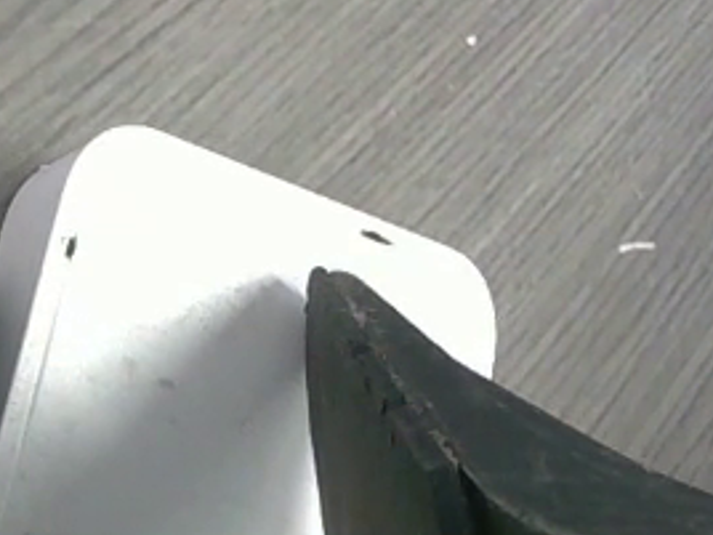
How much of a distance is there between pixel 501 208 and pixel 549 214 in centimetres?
1.1

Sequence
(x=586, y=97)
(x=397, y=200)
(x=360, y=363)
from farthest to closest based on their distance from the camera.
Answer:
1. (x=586, y=97)
2. (x=397, y=200)
3. (x=360, y=363)

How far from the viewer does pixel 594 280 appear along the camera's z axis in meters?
0.220

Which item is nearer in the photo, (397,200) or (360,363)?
(360,363)

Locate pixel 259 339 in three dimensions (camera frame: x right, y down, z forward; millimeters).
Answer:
(-13, 9, 148)

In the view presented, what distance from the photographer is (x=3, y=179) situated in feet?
0.505

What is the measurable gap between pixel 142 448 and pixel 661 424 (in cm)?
11.7

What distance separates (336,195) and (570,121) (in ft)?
0.189

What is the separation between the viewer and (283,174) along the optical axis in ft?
0.598

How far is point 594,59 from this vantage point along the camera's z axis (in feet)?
0.752

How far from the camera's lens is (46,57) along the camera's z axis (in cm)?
16.0

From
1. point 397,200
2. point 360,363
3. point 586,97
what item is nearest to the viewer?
point 360,363

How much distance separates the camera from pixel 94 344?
0.442 feet

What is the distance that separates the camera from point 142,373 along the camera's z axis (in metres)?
0.138

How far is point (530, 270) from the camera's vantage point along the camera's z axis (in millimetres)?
211

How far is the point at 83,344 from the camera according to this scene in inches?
5.28

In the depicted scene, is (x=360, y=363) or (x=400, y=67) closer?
(x=360, y=363)

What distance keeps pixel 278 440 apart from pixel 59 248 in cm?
3.7

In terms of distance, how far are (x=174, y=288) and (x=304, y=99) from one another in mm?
56

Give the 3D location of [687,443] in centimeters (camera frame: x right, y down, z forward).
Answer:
(5.9, 3.1, 22.7)

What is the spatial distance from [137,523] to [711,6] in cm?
17.7

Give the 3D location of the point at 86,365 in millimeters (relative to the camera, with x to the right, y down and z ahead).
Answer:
(-32, 12, 134)

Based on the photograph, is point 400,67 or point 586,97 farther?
point 586,97
